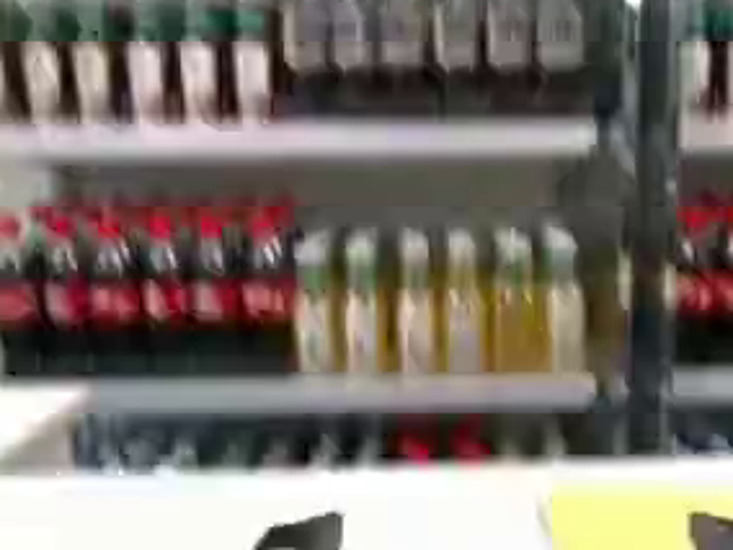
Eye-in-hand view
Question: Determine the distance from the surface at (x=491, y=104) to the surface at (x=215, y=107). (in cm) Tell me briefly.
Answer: Estimated: 37.6 cm.

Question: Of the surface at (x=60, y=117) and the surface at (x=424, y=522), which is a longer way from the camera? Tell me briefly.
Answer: Farther: the surface at (x=60, y=117)

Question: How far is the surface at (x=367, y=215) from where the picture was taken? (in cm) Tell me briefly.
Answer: Estimated at 141.6 cm.

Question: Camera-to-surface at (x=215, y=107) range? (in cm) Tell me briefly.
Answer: Depth: 119.3 cm.

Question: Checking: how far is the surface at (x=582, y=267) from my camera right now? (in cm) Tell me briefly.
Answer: Close to 118.3 cm.

